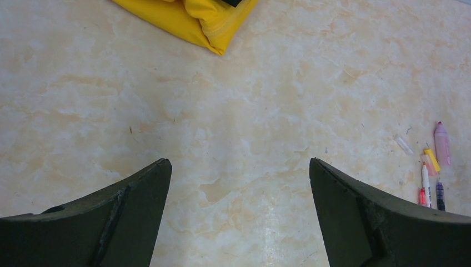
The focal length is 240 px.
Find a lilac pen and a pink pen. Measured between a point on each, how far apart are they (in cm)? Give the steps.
Lilac pen: at (440, 191), depth ≈ 42.4 cm
Pink pen: at (442, 141), depth ≈ 45.0 cm
Offset in the image plane ≈ 9.2 cm
Depth offset = 45.0 - 42.4 = 2.6 cm
Distance = sqrt(offset in the image plane^2 + depth offset^2) = sqrt(9.2^2 + 2.6^2) = 9.6 cm
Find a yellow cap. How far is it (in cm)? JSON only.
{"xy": [427, 151], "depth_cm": 43.3}
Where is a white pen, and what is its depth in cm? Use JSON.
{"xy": [426, 182], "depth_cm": 41.5}
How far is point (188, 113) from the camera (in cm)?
33.3
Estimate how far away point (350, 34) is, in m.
0.450
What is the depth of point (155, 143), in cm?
31.3
